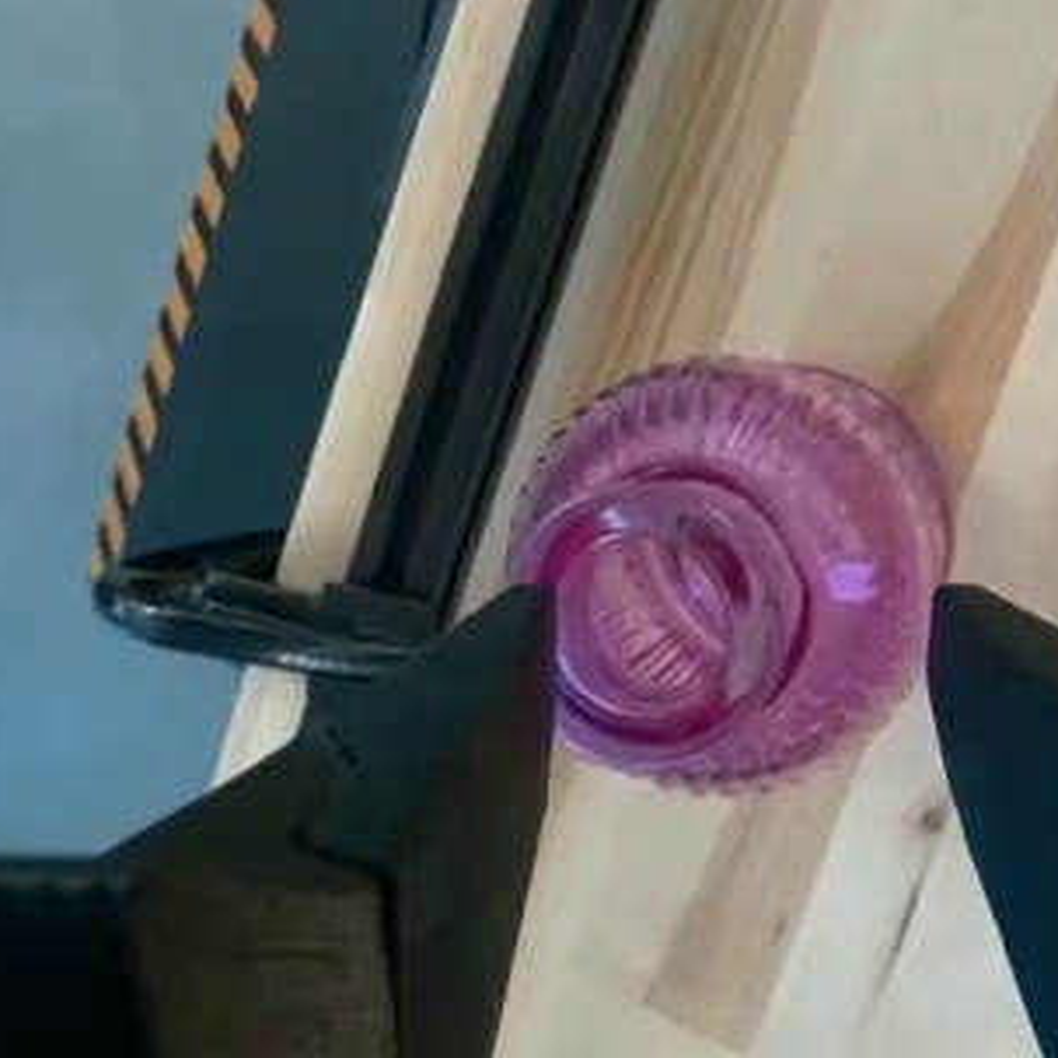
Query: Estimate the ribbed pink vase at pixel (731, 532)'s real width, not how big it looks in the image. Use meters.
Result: Around 0.055 m
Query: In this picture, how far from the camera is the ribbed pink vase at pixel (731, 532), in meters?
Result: Around 0.135 m
